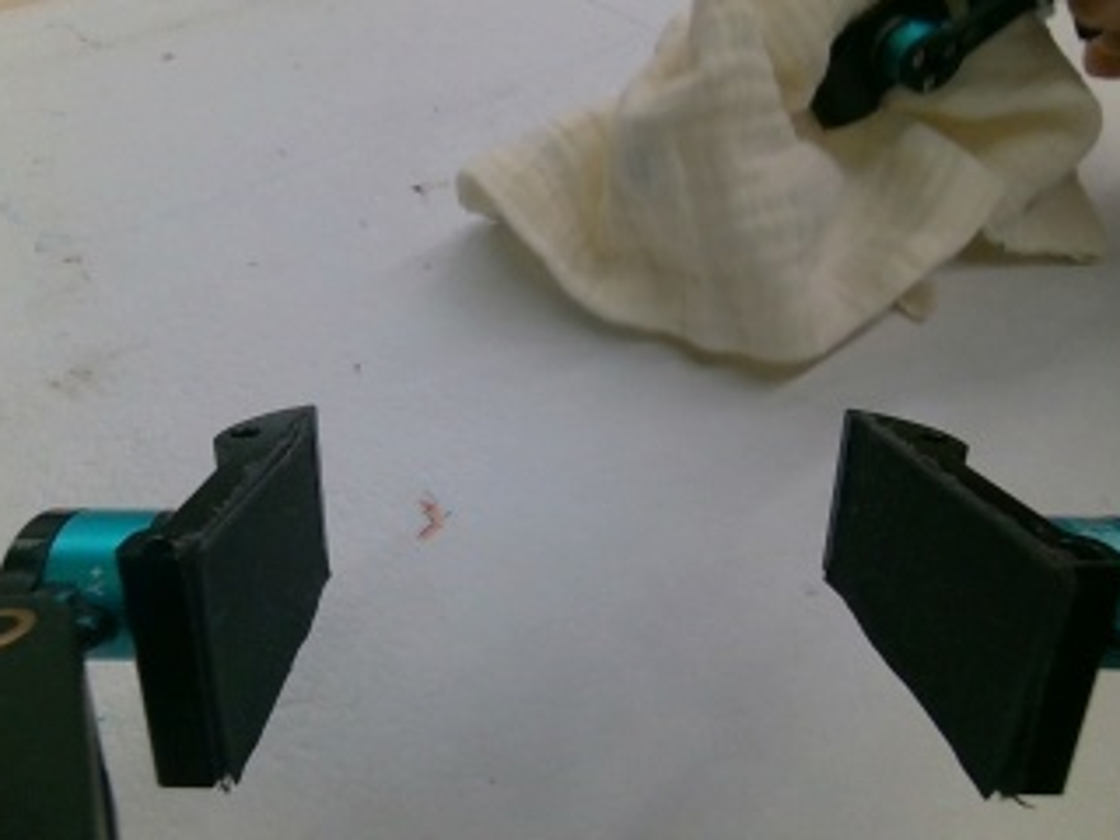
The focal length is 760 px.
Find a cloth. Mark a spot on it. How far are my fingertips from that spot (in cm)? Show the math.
Where the fingertips would meet: at (569, 470), depth: about 11.4 cm
Cloth: at (736, 229), depth: about 20.3 cm
Forward = object depth - fingertip depth = 20.3 - 11.4 = 8.9 cm
Right of the fingertips: about 5.2 cm
Down from the fingertips: about -5.8 cm
Straight-line distance = sqrt(forward^2 + right^2 + down^2) = sqrt(8.9^2 + 5.2^2 + (-5.8)^2) = 11.8 cm
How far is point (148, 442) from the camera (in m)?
0.193
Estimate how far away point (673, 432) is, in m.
0.201
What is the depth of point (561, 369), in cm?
21.5
